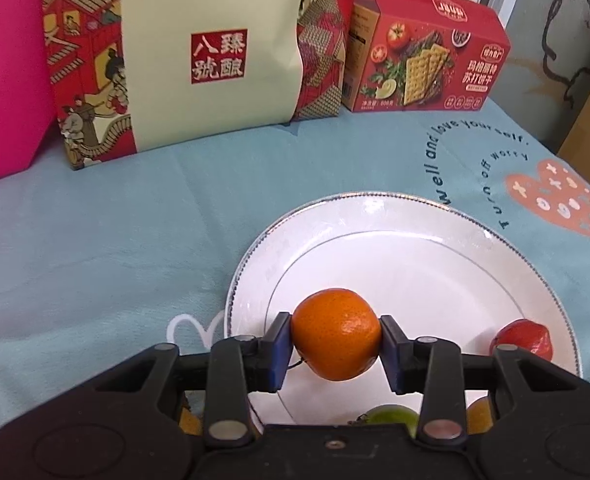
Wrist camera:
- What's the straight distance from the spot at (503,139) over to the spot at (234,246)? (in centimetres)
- around 35.7 cm
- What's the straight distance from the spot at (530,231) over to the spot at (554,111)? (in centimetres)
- around 86.1 cm
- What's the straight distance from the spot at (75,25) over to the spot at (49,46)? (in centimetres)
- around 2.3 cm
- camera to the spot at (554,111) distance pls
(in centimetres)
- around 82.3 cm
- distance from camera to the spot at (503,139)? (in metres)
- around 0.382 m
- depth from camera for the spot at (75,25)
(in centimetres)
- around 17.2 cm
